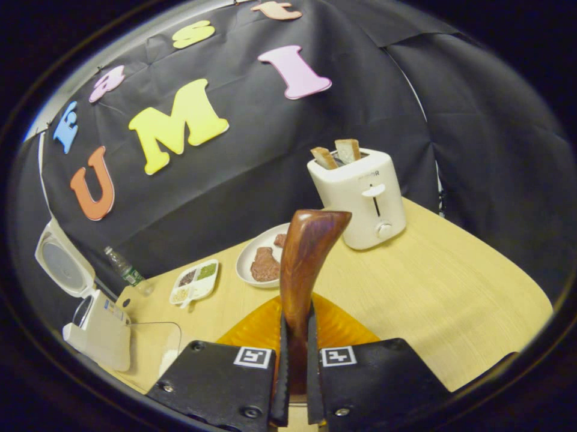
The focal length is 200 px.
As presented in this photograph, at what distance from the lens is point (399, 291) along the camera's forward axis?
228mm

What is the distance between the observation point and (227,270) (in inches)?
18.42

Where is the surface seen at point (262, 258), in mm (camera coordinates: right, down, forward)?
(-62, 113, 443)

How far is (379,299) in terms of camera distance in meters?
0.233

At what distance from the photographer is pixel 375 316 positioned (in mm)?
211

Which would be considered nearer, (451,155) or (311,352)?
(311,352)

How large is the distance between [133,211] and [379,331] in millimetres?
822

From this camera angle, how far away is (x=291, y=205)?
0.659 metres

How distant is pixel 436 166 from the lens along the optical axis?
64.1 cm

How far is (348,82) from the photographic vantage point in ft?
1.603

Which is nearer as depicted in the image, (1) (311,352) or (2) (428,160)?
(1) (311,352)

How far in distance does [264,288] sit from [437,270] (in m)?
0.319

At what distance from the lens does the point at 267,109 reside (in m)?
0.520

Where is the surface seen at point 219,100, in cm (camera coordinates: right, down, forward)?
(-22.8, -42.9, 49.3)

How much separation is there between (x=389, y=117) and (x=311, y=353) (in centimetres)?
76.7

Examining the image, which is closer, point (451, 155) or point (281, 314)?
point (281, 314)

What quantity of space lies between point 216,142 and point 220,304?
52.5 cm

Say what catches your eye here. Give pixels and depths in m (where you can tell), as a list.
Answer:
- clear container [157,344]
- small divided tray [195,281]: 0.450 m
- white toaster [360,195]: 0.281 m
- dark wooden spoon [306,258]: 0.087 m
- plastic bottle [128,273]
- rice cooker [100,327]
